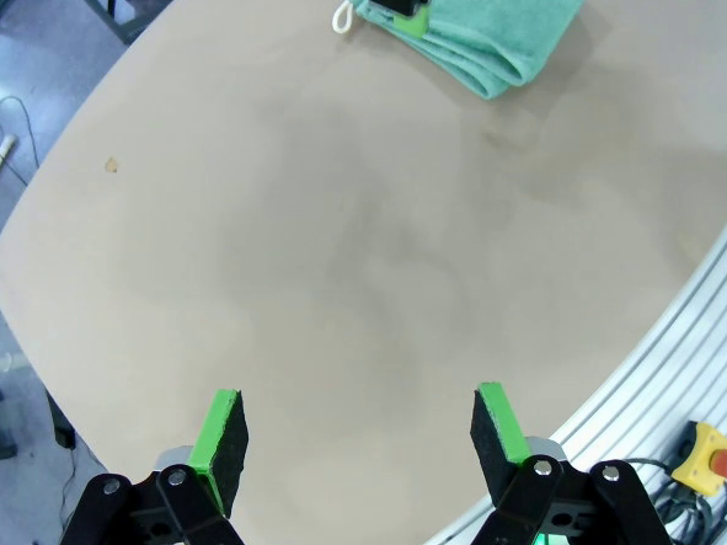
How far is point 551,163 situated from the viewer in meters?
0.359

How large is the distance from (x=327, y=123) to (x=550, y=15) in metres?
0.235

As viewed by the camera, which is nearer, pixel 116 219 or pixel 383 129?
pixel 383 129

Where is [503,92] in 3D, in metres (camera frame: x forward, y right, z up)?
(0.364, 0.125, 0.161)

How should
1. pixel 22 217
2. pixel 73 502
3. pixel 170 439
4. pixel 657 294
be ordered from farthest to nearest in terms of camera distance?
pixel 73 502
pixel 22 217
pixel 170 439
pixel 657 294

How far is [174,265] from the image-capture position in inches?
15.83

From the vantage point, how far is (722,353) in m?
0.453

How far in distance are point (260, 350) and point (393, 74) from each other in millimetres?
276

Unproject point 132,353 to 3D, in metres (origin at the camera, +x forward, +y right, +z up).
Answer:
(0.407, -0.235, -0.082)

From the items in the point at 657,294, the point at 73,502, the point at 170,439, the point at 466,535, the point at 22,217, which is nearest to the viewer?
the point at 657,294

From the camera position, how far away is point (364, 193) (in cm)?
37.9

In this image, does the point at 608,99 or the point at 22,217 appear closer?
the point at 608,99

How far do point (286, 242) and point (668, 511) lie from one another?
582mm

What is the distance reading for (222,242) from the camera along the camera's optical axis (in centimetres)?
39.6

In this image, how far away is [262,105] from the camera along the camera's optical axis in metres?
0.393

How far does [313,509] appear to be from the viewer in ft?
1.250

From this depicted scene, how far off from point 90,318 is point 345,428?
29.3 centimetres

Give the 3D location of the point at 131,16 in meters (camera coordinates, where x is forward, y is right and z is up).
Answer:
(1.360, -0.895, 0.991)

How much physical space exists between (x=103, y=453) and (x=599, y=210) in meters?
0.562

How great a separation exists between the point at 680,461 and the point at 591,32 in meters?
0.513

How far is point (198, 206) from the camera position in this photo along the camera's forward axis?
1.311ft

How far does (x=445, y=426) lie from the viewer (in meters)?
0.367

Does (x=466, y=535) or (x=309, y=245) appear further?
(x=466, y=535)
